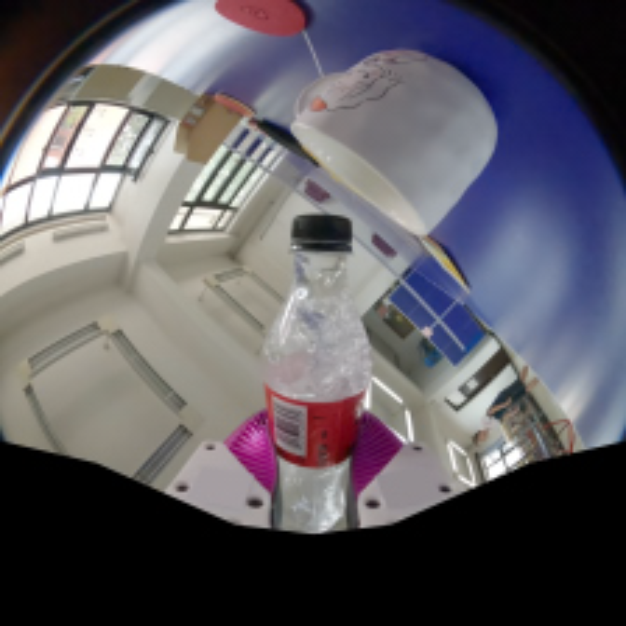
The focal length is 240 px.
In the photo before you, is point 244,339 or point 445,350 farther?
point 445,350

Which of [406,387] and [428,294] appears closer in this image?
[428,294]

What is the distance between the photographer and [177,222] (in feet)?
13.490

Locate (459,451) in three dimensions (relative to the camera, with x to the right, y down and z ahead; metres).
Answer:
(5.171, 4.921, 6.368)

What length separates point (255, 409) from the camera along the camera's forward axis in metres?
3.264

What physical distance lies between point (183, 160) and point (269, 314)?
13.236ft

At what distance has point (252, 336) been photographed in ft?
15.432

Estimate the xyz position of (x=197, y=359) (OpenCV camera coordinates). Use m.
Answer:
(-1.691, 0.682, 3.230)

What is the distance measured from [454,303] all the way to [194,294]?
6.265 meters

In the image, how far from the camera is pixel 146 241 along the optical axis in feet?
9.357

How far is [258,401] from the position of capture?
3204mm

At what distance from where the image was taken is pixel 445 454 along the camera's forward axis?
5.147 metres

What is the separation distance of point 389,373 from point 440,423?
3115 mm

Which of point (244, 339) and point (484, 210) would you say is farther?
point (244, 339)

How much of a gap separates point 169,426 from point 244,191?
5.348 m

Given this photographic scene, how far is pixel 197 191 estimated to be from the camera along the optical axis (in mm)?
3898

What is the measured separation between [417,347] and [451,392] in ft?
7.917

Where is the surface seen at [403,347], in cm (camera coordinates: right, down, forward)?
(345.0, 136.4, 884.0)

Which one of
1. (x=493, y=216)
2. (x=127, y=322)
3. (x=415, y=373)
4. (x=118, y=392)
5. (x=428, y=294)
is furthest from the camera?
(x=415, y=373)

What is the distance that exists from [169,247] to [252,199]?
264.9 cm

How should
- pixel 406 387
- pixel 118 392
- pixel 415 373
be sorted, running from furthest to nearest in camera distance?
pixel 415 373, pixel 406 387, pixel 118 392

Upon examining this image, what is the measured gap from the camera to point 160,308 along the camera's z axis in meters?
3.127

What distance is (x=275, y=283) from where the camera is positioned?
6816mm
